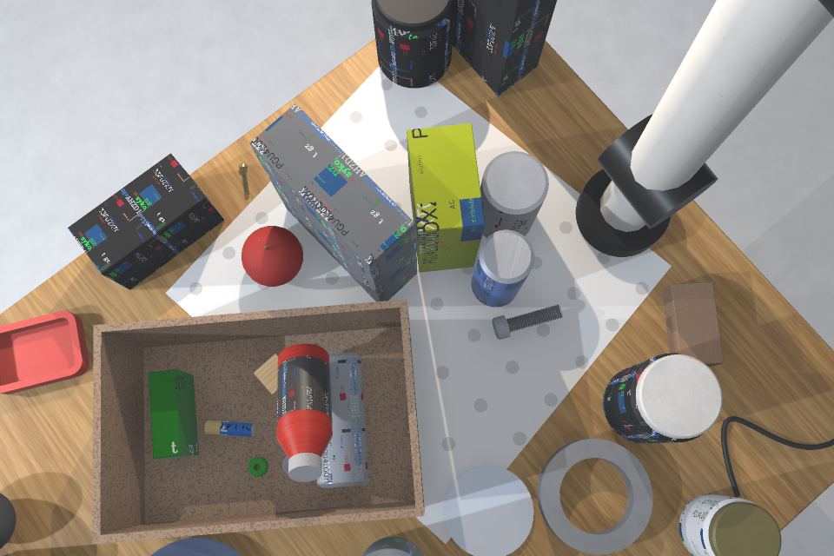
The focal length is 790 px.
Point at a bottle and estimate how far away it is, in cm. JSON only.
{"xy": [304, 408], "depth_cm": 72.5}
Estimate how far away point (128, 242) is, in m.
0.810
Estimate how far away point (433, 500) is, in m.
0.832
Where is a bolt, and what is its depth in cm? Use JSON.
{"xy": [524, 321], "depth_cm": 85.4}
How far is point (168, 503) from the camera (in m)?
0.831
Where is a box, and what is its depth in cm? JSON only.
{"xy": [445, 196], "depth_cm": 72.7}
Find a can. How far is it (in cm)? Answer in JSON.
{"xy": [512, 192], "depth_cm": 77.6}
